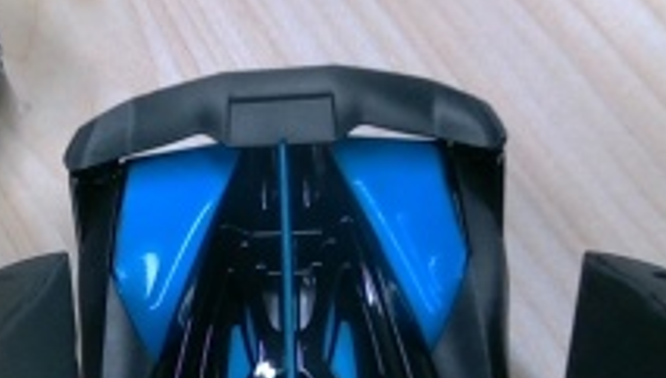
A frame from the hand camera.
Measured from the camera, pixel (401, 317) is 8.4 centimeters away.
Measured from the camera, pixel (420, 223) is 8.9 centimeters away.
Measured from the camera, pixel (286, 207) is 8.9 centimeters away.
